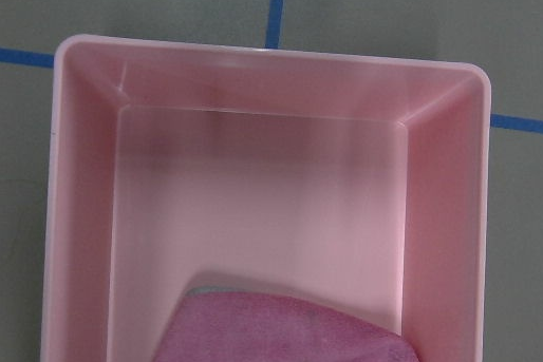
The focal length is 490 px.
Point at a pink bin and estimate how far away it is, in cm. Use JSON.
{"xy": [319, 177], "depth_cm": 37.5}
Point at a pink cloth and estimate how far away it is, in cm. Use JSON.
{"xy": [246, 361], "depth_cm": 35.2}
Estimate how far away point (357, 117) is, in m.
0.374
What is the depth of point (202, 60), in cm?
28.3
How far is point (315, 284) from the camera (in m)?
0.375
